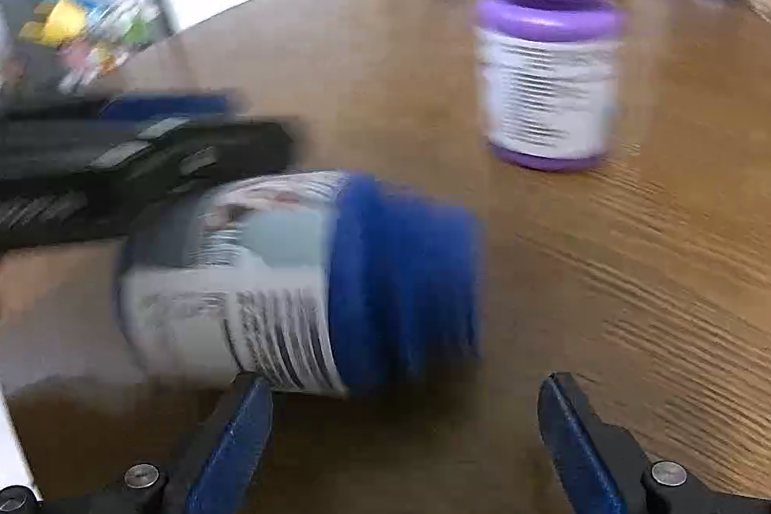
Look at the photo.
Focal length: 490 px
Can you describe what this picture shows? A blue bottle with a printed label lies tilted on its side above a wooden table near a dark gripper, with a purple bottle standing in the background.
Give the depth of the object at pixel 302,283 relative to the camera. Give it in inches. approx. 4.4 in
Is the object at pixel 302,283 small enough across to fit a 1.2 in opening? no
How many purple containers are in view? One
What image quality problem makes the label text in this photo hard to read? Motion blur
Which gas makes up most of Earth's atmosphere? Nitrogen makes up most of Earth's atmosphere.
